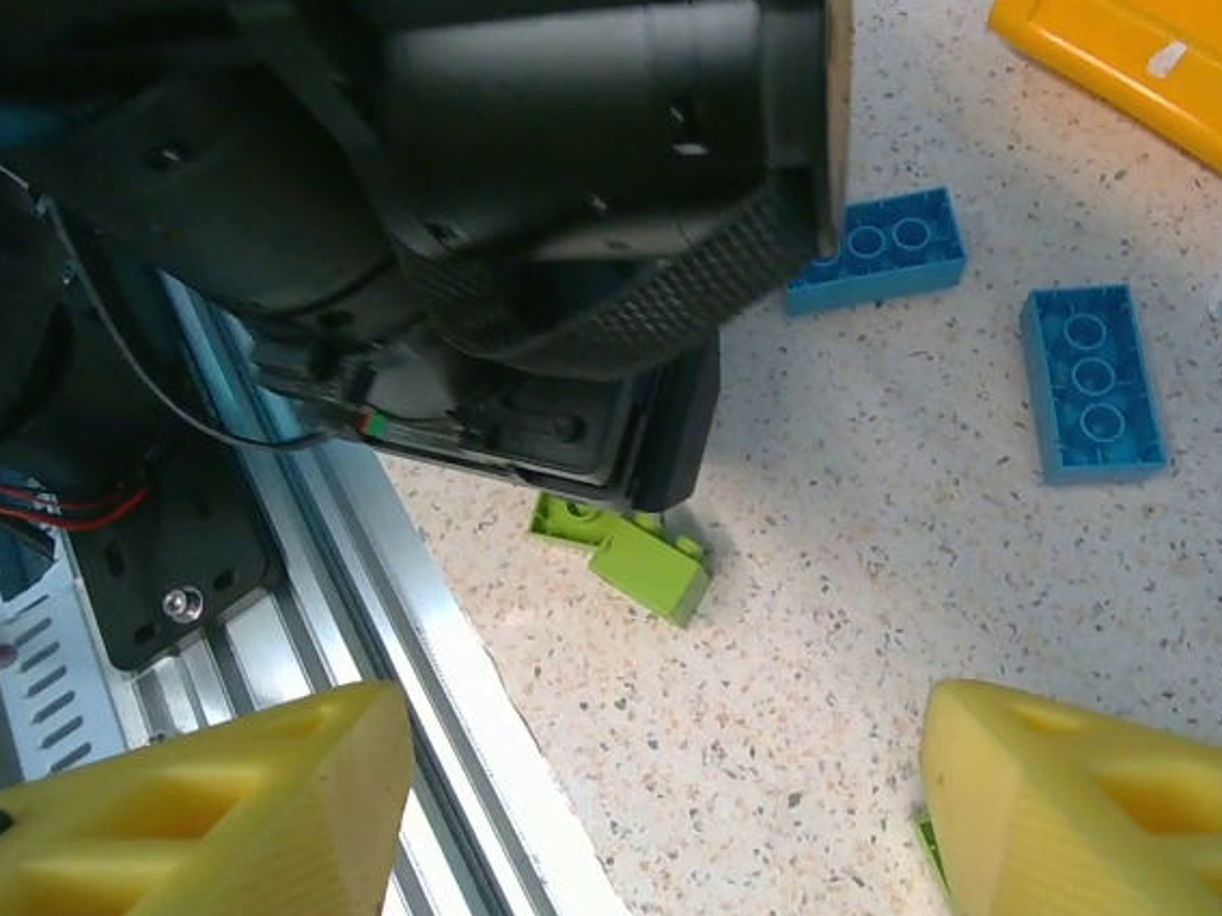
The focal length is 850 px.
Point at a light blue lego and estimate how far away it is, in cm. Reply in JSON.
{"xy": [1102, 434], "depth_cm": 26.9}
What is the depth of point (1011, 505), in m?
0.283
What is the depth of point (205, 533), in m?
0.321
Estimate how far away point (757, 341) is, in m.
0.320
